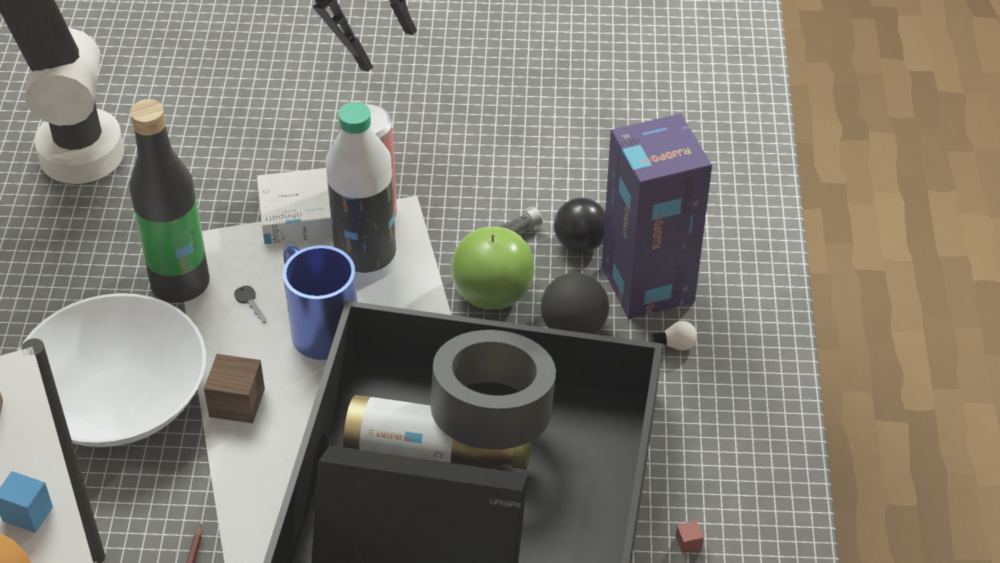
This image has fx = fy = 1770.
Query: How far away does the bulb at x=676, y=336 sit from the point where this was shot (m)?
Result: 1.71
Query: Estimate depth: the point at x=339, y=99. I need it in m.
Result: 1.98
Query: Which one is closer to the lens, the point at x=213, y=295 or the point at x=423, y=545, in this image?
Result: point at x=423, y=545
